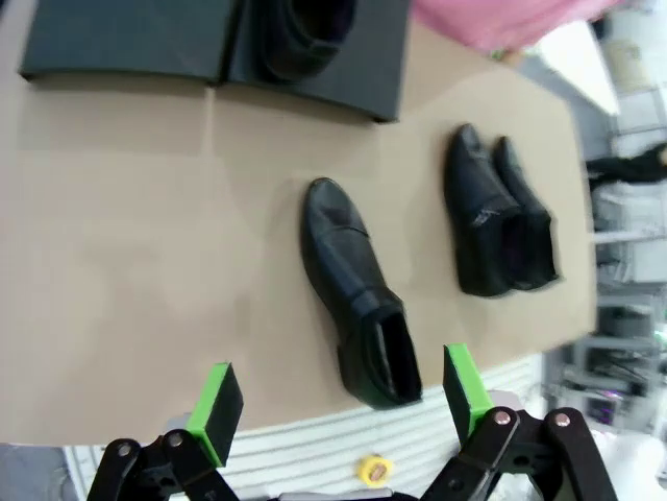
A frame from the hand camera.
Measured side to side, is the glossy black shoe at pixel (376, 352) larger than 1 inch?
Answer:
Yep
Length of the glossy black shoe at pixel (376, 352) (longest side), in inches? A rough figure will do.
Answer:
10
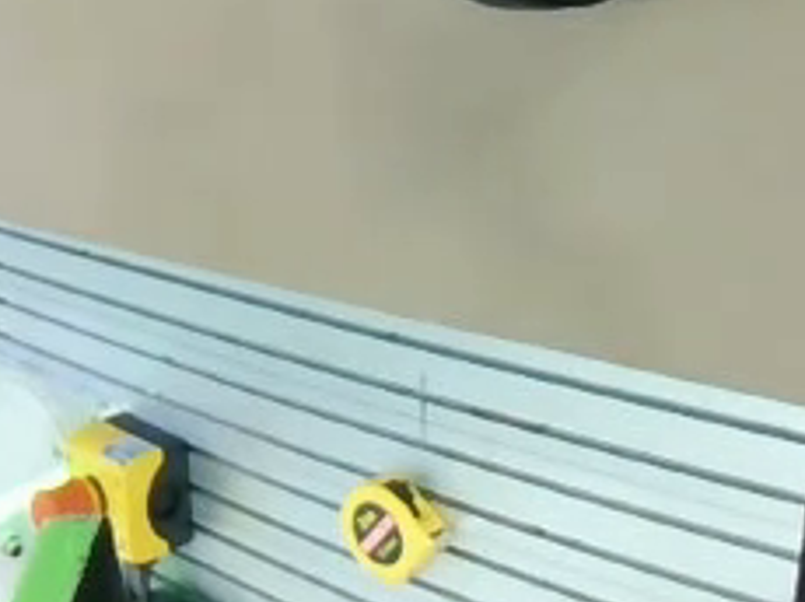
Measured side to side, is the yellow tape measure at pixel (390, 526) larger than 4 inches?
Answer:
Nope
